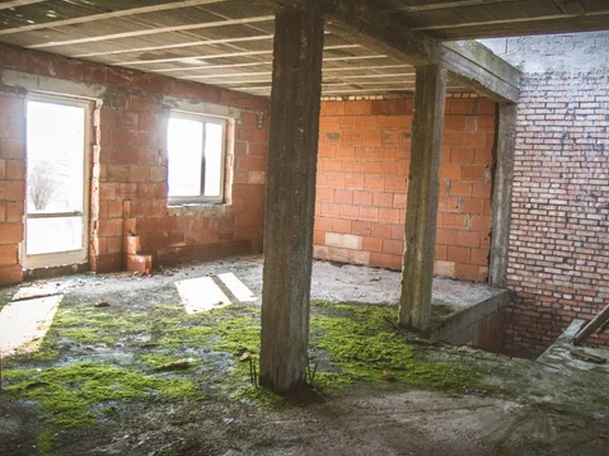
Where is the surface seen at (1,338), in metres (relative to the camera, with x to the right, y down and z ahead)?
(-2.36, 0.86, 4.21)

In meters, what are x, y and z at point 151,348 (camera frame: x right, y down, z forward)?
(-1.18, 0.94, 4.13)

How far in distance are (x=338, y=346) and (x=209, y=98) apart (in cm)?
484

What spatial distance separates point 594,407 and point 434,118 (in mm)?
2638

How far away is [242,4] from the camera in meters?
3.79

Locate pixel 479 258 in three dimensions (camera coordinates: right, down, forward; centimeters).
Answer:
(243, 42, 712)

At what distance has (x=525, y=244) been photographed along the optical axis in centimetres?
678

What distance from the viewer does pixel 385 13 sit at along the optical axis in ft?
12.8

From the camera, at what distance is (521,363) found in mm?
4166

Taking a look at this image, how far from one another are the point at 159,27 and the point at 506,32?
2.92 metres

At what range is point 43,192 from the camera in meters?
6.33

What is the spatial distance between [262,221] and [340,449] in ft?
21.2

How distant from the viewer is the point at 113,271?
22.6 feet

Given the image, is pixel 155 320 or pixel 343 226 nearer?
pixel 155 320

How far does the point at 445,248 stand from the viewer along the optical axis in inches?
291

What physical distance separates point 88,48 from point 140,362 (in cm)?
356

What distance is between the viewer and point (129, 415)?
9.89ft

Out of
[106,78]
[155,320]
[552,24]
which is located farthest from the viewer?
[106,78]

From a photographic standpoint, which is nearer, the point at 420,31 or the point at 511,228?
the point at 420,31

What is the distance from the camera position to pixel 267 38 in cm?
475

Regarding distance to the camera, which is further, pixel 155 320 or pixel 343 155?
pixel 343 155

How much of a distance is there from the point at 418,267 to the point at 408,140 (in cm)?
334

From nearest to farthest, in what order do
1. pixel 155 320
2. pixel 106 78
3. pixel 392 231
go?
pixel 155 320
pixel 106 78
pixel 392 231
